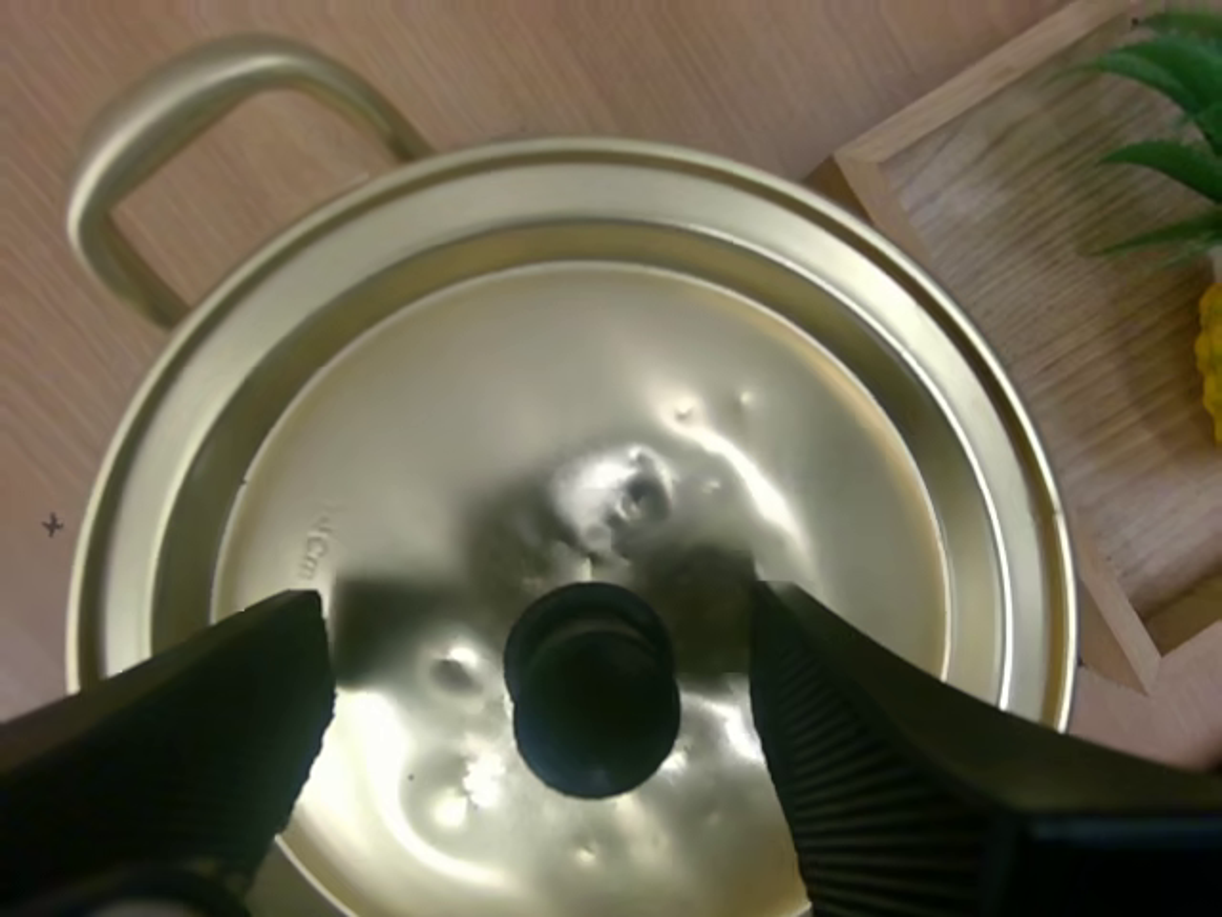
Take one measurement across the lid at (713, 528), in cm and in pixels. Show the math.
True size ≈ 16.5 cm
Opposite edges: (88, 528), (1062, 528)
Apparent size = 1062 − 88 = 974 px
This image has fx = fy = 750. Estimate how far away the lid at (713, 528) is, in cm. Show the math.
Depth = focal length × true size / apparent size = 750 × 16.5 / 974 = 12.7 cm
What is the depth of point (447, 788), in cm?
12.7
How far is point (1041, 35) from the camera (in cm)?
17.8
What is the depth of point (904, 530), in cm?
13.5
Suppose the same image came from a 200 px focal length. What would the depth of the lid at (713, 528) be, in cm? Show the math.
Depth = focal length × true size / apparent size = 200 × 16.5 / 974 = 3.4 cm
